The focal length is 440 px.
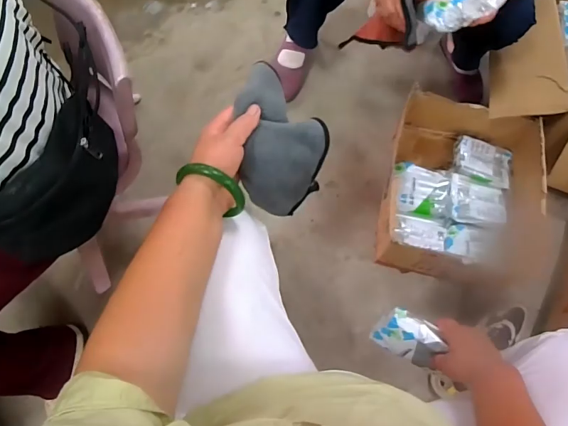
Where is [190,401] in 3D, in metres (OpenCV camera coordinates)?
(-0.105, 0.208, 0.445)

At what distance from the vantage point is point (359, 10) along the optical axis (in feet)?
3.983

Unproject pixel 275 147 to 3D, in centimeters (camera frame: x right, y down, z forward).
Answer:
(-1.0, -7.5, 49.8)

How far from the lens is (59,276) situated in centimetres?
86.7

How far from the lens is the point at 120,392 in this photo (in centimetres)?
27.6

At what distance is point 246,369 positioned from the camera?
18.45 inches

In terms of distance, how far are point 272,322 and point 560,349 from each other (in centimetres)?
37.4

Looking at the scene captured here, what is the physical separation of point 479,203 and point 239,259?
0.692 meters

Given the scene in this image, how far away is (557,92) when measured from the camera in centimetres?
80.7

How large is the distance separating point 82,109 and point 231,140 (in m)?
0.245

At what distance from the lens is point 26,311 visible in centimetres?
87.9

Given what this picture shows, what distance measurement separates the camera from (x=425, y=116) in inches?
38.22

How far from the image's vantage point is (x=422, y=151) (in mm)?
1013

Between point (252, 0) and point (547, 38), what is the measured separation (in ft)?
2.634

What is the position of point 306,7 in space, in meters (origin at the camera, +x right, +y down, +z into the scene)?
(0.045, -0.437, 0.859)

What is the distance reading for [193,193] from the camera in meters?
0.434
